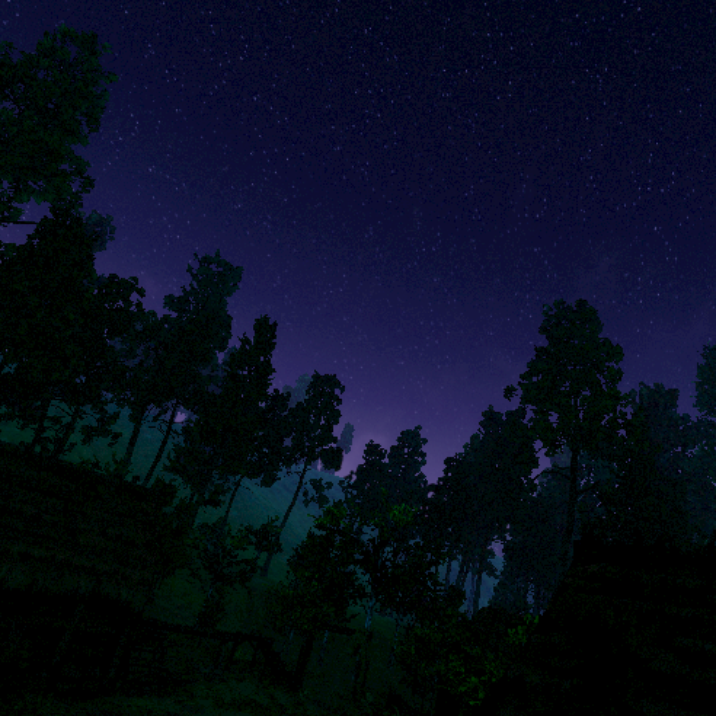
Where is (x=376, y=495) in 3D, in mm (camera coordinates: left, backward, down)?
(-3066, -72403, 21896)

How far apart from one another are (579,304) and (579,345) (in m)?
8.93

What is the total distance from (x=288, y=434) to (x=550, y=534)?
139 feet

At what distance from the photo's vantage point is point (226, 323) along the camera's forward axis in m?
70.5

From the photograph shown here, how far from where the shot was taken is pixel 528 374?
7233cm

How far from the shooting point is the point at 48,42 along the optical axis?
64602 mm

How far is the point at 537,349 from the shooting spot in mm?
67868

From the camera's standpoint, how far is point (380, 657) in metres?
47.3

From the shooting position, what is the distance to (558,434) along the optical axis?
6045 cm

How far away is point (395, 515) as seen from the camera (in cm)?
3893

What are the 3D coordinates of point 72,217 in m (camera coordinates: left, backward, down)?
(26.94, -46.80, -13.14)

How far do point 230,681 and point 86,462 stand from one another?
37.3m

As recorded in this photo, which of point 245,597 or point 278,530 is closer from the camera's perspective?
point 245,597

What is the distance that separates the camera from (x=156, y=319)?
213 feet

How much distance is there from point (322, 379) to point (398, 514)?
36.7 m

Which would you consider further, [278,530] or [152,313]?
[152,313]

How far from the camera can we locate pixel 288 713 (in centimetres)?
1946

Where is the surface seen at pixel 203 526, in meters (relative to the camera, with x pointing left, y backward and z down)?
(20.55, -62.58, 22.68)

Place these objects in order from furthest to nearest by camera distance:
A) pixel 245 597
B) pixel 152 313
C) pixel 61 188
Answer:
1. pixel 152 313
2. pixel 61 188
3. pixel 245 597

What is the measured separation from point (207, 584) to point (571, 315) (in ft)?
206

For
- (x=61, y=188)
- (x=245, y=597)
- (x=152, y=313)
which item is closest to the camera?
(x=245, y=597)

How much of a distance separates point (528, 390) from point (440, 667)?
5149cm
